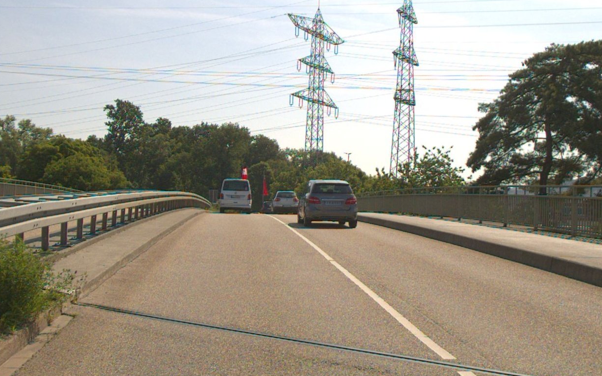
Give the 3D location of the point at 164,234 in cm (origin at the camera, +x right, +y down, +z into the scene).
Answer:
(-323, 106, 1864)

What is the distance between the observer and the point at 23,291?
6515mm

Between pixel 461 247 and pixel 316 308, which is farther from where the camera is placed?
pixel 461 247

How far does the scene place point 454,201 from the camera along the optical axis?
3070cm

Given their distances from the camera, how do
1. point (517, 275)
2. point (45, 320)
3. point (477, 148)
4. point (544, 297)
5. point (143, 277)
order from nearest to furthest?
1. point (45, 320)
2. point (544, 297)
3. point (143, 277)
4. point (517, 275)
5. point (477, 148)

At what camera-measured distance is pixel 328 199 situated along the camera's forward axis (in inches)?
999

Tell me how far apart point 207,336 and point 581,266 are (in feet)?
24.5

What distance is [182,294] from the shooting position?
367 inches

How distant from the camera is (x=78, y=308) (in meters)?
8.04

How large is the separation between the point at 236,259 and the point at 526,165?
25834 mm

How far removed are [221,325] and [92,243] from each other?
6.87 m

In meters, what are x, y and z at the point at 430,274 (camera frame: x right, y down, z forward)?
(1.99, 1.27, 12.32)

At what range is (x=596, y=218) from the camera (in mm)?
18812

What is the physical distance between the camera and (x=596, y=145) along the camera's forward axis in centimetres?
3352

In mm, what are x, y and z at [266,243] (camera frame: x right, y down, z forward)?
(-768, 1162, 17433)

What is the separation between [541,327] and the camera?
7960 mm

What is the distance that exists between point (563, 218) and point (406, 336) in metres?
14.5

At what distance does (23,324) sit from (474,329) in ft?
13.8

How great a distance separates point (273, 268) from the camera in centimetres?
1256

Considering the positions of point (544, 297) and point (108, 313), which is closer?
point (108, 313)

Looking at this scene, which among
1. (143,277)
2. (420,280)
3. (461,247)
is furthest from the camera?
(461,247)

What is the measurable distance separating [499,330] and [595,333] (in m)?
0.88

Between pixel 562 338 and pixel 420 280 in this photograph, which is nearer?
pixel 562 338
